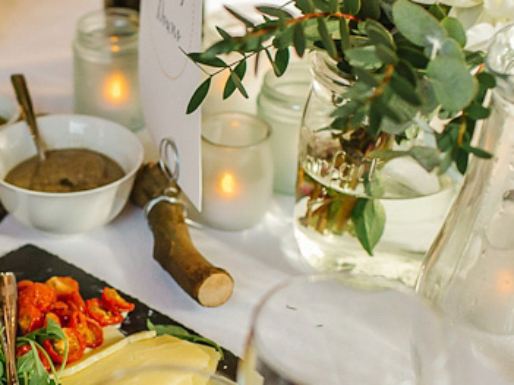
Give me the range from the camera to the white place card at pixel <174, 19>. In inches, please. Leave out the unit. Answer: 34.6
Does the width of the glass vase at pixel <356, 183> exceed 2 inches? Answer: yep
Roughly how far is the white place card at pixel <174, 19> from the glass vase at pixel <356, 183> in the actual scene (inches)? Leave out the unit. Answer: 5.9
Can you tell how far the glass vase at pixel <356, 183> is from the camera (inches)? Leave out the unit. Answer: 32.7
